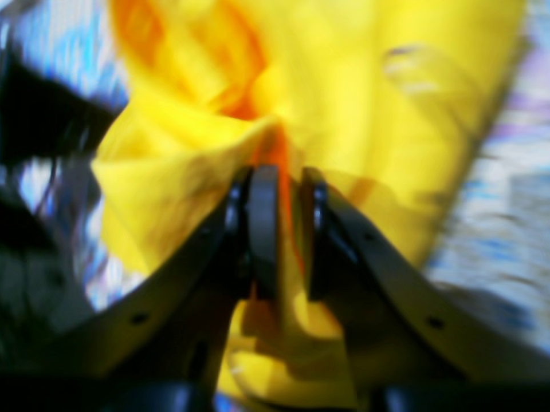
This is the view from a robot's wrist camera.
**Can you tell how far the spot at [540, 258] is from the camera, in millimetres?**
around 126 mm

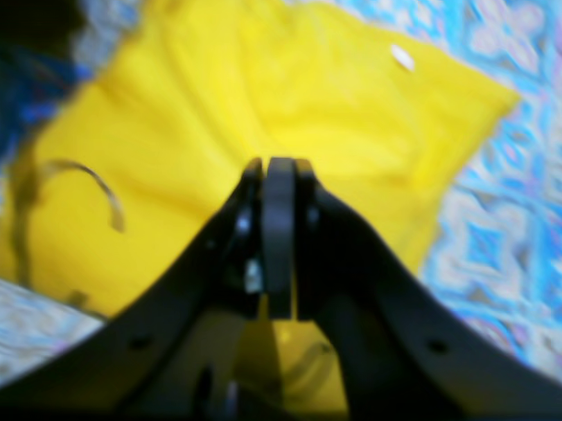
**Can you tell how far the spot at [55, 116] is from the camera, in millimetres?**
around 216 mm

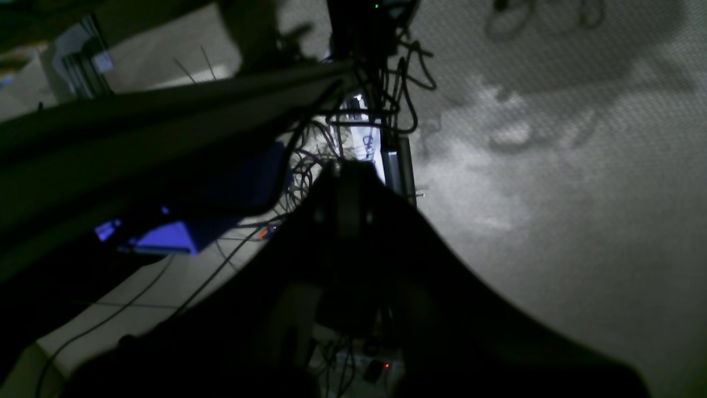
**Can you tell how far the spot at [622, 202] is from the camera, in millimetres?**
around 544 mm

